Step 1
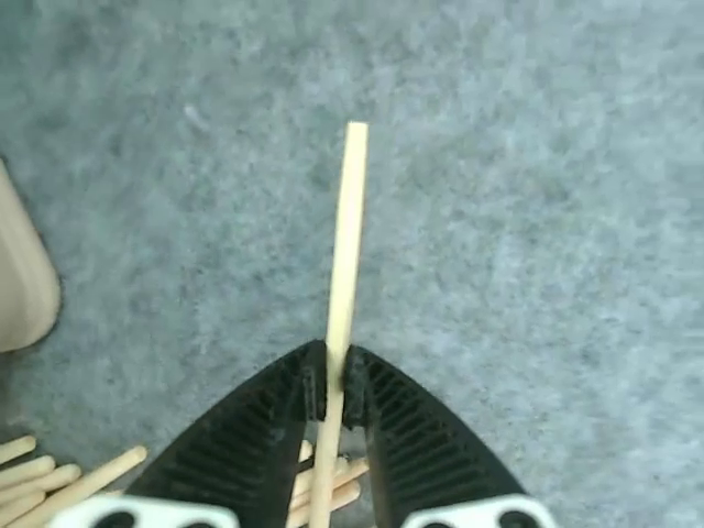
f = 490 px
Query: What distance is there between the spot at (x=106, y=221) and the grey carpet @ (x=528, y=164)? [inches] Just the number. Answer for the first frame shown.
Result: 4.0
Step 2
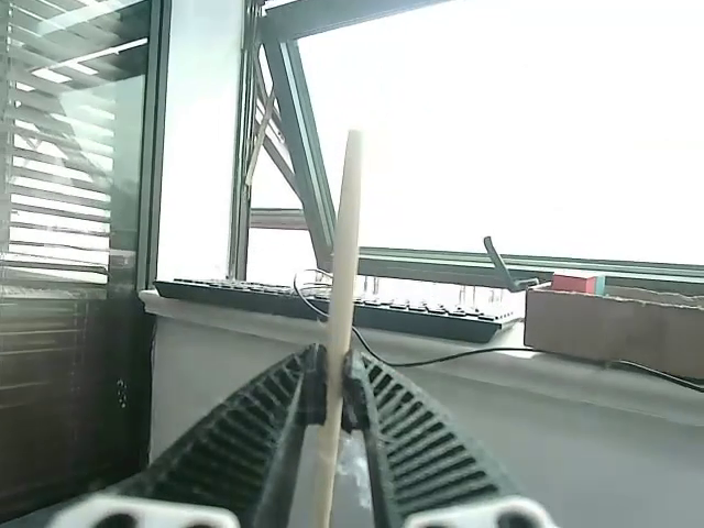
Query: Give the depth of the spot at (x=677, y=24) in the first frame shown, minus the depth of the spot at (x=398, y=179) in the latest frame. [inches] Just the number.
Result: -29.9
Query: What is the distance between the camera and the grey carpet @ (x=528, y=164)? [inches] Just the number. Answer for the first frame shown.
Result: 4.4
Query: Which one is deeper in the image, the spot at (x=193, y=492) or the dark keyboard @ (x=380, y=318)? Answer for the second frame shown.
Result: dark keyboard @ (x=380, y=318)
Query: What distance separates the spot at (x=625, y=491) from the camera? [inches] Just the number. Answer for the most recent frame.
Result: 15.2
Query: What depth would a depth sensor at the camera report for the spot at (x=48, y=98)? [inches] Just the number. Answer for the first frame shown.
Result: 4.5
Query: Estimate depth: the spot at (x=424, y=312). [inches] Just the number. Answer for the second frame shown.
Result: 18.0
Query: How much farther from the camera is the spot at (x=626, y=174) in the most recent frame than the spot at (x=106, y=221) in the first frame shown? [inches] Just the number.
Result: 21.7
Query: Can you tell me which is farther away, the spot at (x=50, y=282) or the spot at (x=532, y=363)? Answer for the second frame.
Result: spot at (x=50, y=282)
